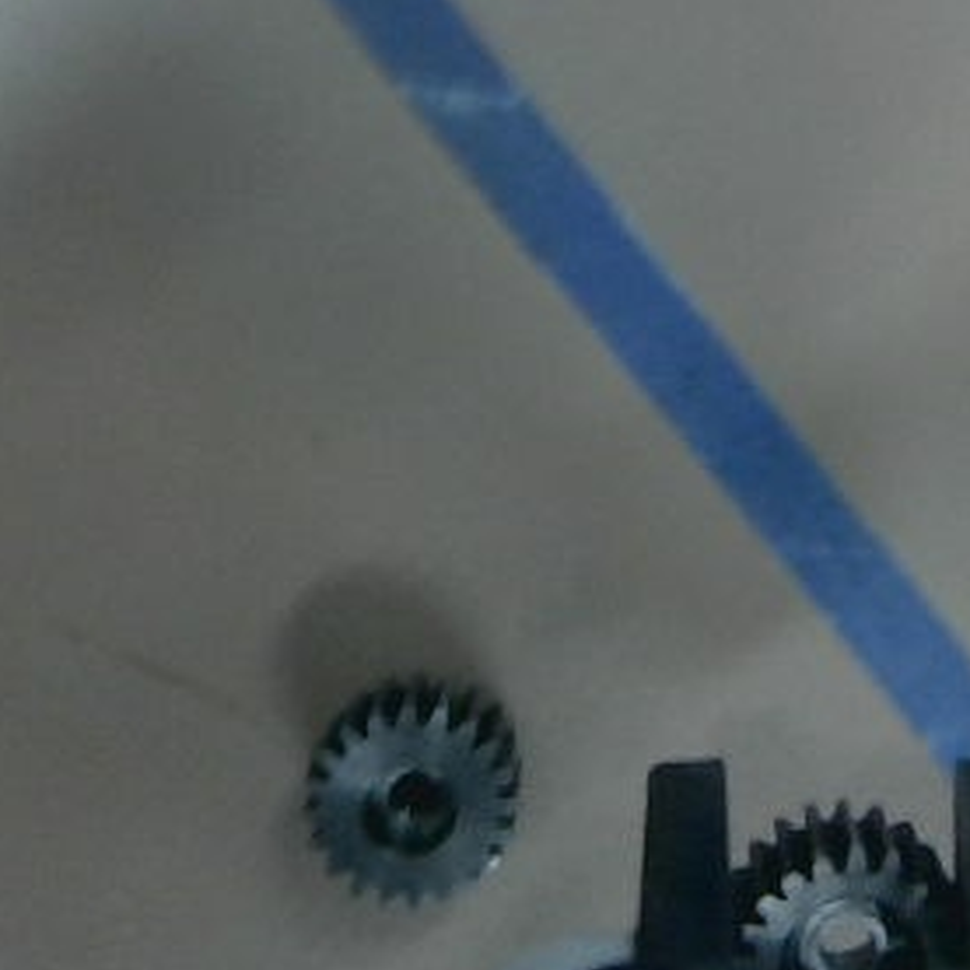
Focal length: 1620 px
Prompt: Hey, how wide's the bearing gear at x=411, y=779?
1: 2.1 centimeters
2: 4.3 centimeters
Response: 1

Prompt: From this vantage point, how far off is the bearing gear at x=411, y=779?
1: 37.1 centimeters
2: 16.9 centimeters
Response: 2

